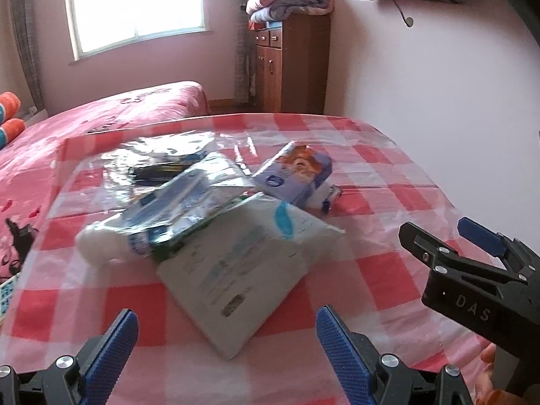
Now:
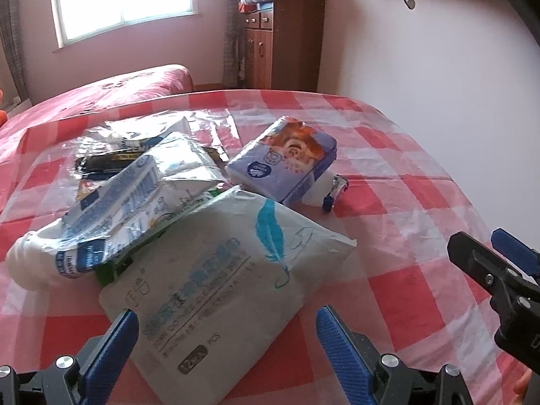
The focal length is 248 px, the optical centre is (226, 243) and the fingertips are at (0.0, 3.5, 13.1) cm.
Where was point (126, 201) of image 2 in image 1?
[182, 200]
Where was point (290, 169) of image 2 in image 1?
[297, 181]
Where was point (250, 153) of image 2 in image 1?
[268, 169]
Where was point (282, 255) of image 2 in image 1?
[293, 235]
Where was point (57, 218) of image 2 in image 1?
[116, 213]
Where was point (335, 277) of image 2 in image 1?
[330, 255]
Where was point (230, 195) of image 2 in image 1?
[256, 198]
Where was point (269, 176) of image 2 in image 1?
[282, 185]
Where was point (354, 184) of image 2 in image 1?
[347, 192]
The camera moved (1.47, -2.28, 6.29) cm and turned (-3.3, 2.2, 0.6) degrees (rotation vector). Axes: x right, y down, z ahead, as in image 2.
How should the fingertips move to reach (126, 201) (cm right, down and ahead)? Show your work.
Match in image 1: (182, 200)
Lens distortion: too large to triangulate
Estimated depth ≈ 14.0 cm
Right of the camera ≈ -6.1 cm
Down from the camera ≈ -2.5 cm
Offset = (right, down, depth) - fingertips = (-6.1, -2.5, 14.0) - (0.0, 3.5, 13.1) = (-6.1, -6.0, 0.9) cm
Would closing now pinch that exact spot? no
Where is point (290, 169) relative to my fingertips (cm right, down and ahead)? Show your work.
Match in image 1: (297, 181)
Lens distortion: small
Without the rotation = (297, 181) rotated by (3.3, -2.2, -0.6) degrees = (287, 166)
Parallax in x = 287 - 290 = -3 px, too small to triangulate
Estimated depth ≈ 16.0 cm
Right of the camera ≈ 4.4 cm
Down from the camera ≈ -5.1 cm
Offset = (right, down, depth) - fingertips = (4.4, -5.1, 16.0) - (0.0, 3.5, 13.1) = (4.4, -8.6, 2.9) cm
Would closing now pinch that exact spot? no
